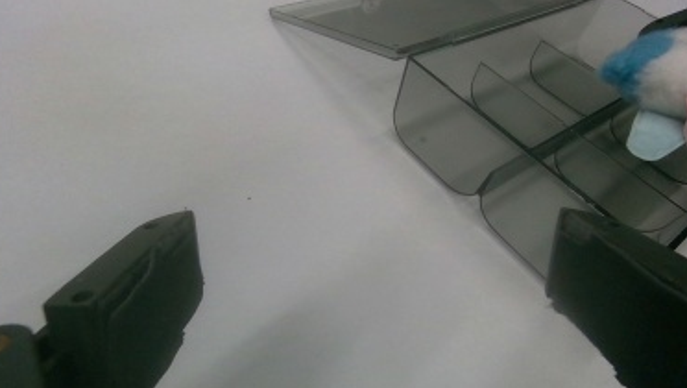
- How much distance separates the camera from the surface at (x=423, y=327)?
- 15.1 cm
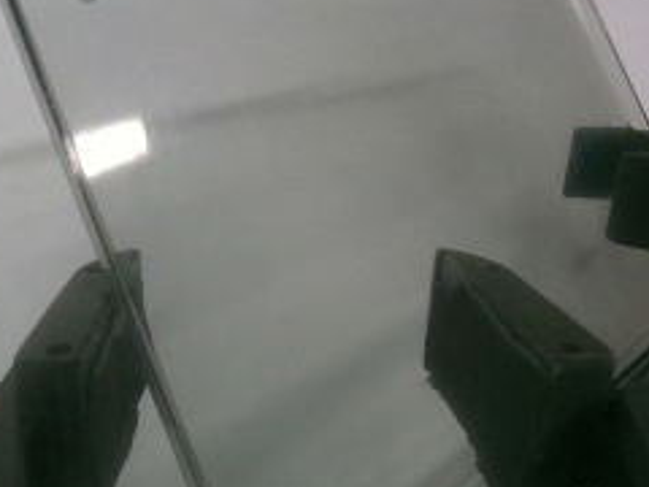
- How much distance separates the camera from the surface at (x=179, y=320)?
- 12.9 cm
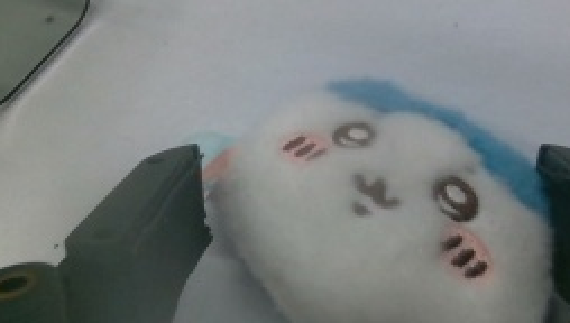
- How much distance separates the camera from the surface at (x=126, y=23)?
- 16.4 cm
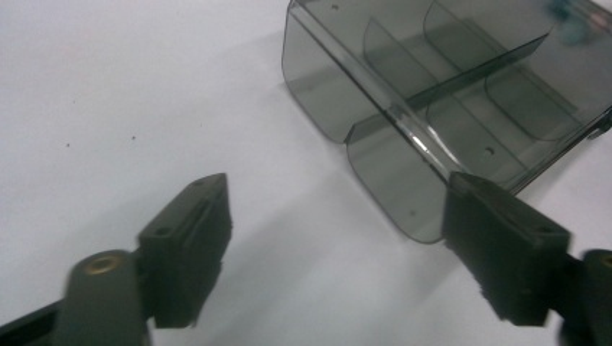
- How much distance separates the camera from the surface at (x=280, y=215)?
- 14.3 cm
